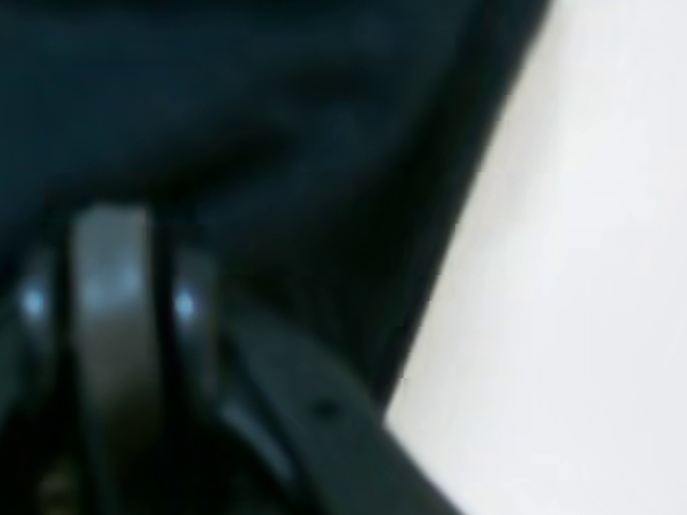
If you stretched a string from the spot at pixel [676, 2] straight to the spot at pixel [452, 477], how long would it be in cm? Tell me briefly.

The distance is about 11.8 cm.

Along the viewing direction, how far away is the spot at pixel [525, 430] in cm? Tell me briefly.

The depth is 19.2 cm.

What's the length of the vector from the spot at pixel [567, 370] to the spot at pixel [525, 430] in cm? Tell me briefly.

About 1.6 cm, straight-line.

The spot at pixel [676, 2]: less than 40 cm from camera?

yes

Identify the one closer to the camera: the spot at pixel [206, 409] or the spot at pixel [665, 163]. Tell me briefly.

It's the spot at pixel [206, 409].

